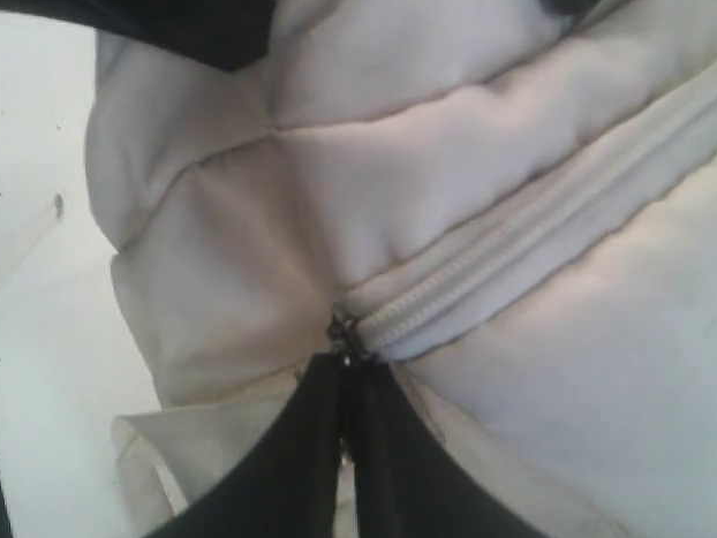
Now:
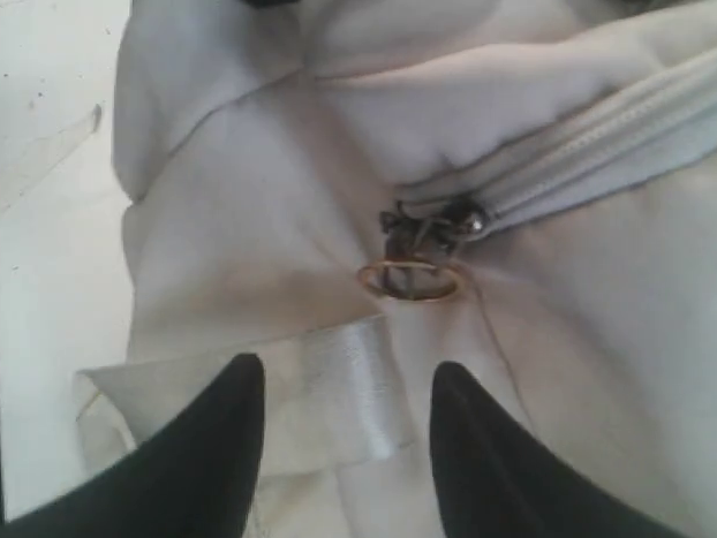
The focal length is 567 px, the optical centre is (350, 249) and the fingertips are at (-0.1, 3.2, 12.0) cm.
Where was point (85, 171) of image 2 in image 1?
[57, 256]
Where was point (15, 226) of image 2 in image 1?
out of view
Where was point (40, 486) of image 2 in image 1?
out of view
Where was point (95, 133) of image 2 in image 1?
[60, 220]
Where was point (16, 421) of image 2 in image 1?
[31, 500]
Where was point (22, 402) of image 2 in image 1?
[37, 480]
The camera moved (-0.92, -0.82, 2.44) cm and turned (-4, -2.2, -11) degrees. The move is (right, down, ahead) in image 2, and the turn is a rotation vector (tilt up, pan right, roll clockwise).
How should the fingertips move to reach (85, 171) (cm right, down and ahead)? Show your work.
In image 1: (57, 256)
Lens distortion: small
Without the rotation = (57, 256) rotated by (4, 2.2, 11) degrees = (90, 164)
Shift in y = 164 - 171 = -7 px, too small to triangulate
Depth by eye ~ 31.7 cm
Right of the camera ~ -14.6 cm
Down from the camera ~ -4.4 cm
From the fingertips = (right, down, depth) - fingertips = (-14.6, -4.4, 31.7) - (-0.1, 3.2, 12.0) = (-14.5, -7.6, 19.7) cm
Is that point where the fingertips would close? no
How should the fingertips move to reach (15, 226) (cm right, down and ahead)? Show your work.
In image 1: out of view, so can't triangulate
Depth by eye ~ 31.1 cm
Right of the camera ~ -18.1 cm
Down from the camera ~ -1.3 cm
From the fingertips = (right, down, depth) - fingertips = (-18.1, -1.3, 31.1) - (-0.1, 3.2, 12.0) = (-18.0, -4.5, 19.1) cm
Is that point where the fingertips would close? no
